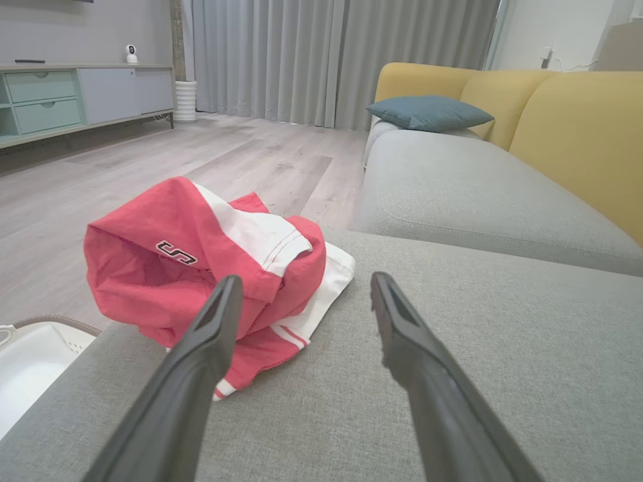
How far away from the viewer does point 573,139 sit? Answer in centimeters.
About 106.5 centimetres
What depth would a depth sensor at the camera report for point 77,109? Answer in centimeters.
About 189.8 centimetres
Depth reading at point 548,306? Answer in centimeters.
About 35.4 centimetres
How far into the scene is point 176,321, counting from the camera? Answer in centimeters.
About 20.3 centimetres
What's nearer the camera in this picture, point 153,225 or point 236,81?
Point 153,225
